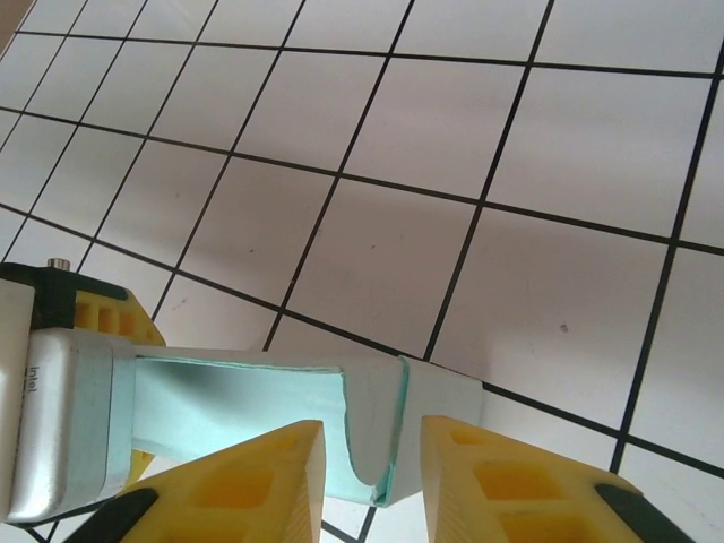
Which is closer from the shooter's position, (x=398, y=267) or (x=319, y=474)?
(x=319, y=474)

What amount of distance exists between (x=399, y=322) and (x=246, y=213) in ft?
0.474

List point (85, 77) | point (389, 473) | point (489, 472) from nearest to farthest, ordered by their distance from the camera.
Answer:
point (489, 472), point (389, 473), point (85, 77)

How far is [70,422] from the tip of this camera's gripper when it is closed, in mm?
68

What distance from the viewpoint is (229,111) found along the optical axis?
1.195ft

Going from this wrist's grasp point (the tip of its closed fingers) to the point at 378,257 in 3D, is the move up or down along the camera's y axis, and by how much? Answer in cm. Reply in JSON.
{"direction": "up", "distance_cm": 4.6}

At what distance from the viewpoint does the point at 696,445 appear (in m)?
0.196

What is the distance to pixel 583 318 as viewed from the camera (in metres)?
0.228

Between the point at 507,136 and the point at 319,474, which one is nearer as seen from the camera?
the point at 319,474

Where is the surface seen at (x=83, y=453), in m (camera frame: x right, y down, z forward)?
(-0.065, 0.041, 0.102)

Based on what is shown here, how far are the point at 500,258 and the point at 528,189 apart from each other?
0.045 m

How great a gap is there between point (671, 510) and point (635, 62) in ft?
0.782

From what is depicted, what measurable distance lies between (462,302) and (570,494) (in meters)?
0.194

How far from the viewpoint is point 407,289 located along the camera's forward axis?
265mm

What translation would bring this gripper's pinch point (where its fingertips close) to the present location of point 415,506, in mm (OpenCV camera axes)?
(26, 83, 134)

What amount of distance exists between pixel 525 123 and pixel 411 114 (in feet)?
0.246

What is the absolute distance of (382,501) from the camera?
125 millimetres

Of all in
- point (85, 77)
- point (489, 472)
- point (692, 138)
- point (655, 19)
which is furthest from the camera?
point (85, 77)

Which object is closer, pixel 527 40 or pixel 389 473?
pixel 389 473

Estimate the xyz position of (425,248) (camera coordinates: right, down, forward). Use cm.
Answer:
(3.9, -1.7, 26.9)

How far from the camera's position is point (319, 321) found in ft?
0.915

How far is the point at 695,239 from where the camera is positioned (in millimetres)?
221

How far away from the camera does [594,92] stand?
0.862ft

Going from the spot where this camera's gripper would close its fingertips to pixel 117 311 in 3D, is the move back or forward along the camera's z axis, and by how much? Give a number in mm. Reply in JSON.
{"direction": "forward", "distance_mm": 96}

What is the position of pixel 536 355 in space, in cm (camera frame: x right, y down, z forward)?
(9.0, 4.1, 23.0)

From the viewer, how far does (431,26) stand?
0.320 meters
